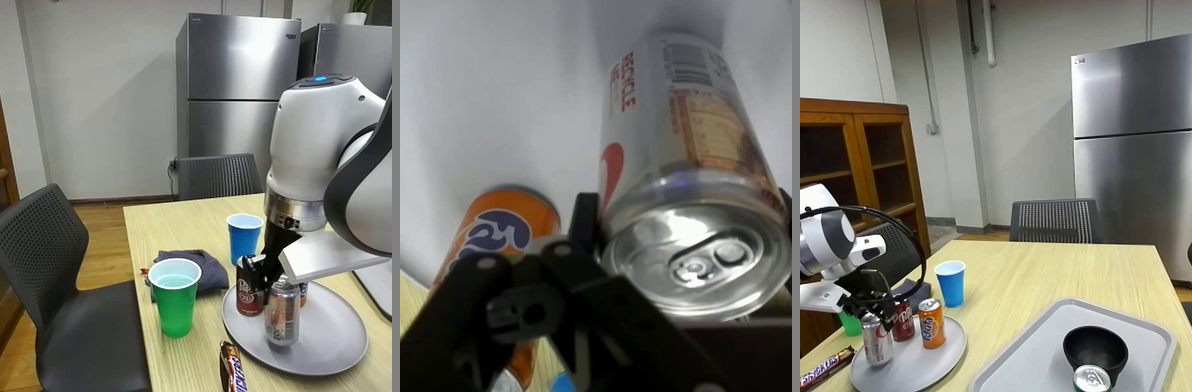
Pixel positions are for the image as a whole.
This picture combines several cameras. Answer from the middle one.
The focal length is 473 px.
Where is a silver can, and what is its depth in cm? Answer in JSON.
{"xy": [671, 146], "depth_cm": 14.1}
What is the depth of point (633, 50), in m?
0.196
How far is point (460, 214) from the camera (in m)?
0.283
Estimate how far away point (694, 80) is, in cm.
16.7
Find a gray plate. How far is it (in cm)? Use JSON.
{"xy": [465, 87], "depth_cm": 23.8}
